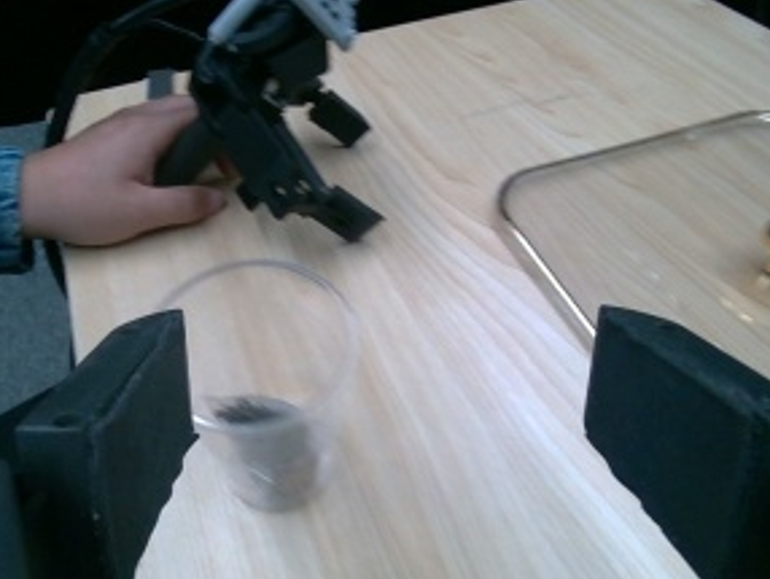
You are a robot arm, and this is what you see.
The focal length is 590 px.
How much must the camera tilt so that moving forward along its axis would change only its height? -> 41°.
